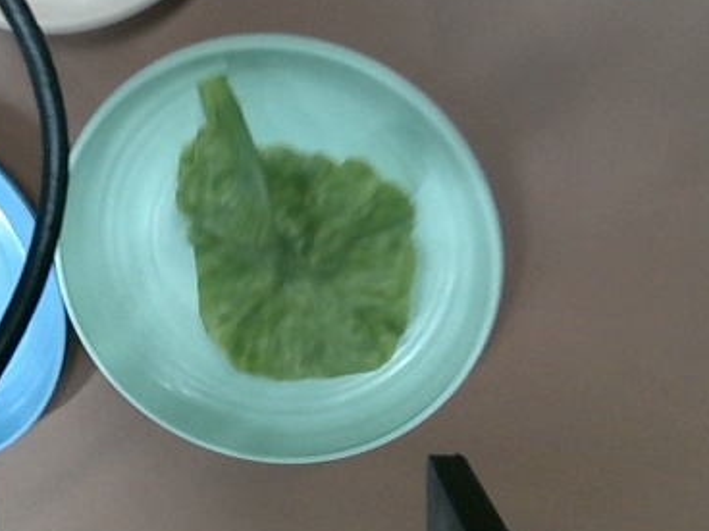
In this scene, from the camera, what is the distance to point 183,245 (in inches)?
13.27

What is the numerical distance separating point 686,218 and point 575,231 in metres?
0.04

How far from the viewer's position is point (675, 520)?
0.38 metres

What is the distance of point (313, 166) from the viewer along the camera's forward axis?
31.7 cm

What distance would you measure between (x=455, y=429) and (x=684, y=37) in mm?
199

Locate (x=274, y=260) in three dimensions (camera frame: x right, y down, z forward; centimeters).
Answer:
(-3.6, -0.2, 32.8)

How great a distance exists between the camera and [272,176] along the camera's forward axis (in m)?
0.32

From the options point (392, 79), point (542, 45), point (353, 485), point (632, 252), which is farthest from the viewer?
point (353, 485)

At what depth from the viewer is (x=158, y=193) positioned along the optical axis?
327mm

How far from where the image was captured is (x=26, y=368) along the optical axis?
0.36 meters

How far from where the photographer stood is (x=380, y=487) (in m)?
0.38

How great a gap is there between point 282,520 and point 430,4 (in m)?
0.27

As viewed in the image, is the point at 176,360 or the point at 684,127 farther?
the point at 176,360

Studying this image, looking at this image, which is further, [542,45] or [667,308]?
[667,308]

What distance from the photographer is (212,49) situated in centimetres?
28.9

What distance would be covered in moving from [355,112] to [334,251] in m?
0.06

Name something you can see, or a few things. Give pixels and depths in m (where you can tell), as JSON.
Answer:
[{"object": "lettuce", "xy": [301, 258], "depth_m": 0.328}, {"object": "mint plate", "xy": [128, 326], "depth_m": 0.342}, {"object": "black cable", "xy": [52, 137]}]

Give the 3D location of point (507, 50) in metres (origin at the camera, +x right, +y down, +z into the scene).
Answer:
(0.063, -0.089, 0.311)
